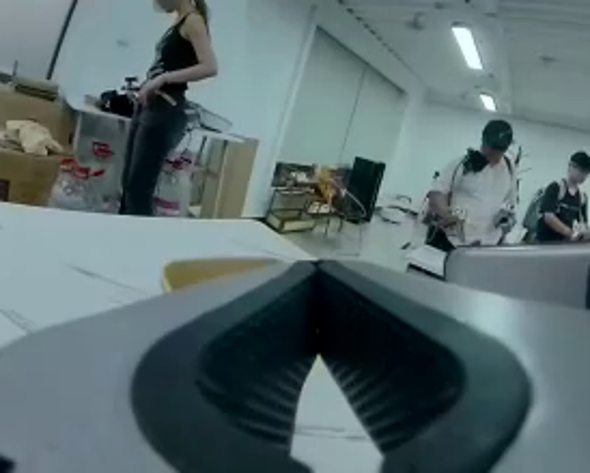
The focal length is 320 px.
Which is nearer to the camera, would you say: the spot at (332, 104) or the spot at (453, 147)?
spot at (332, 104)
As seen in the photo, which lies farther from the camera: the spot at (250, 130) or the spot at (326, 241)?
spot at (326, 241)
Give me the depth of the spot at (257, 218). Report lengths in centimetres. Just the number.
391
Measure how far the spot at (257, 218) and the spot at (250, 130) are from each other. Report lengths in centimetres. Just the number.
109
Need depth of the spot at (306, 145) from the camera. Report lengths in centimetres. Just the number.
433
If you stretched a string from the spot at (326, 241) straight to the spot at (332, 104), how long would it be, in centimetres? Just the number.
197
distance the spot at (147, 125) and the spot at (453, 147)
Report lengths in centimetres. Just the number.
529
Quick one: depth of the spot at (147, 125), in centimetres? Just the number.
153
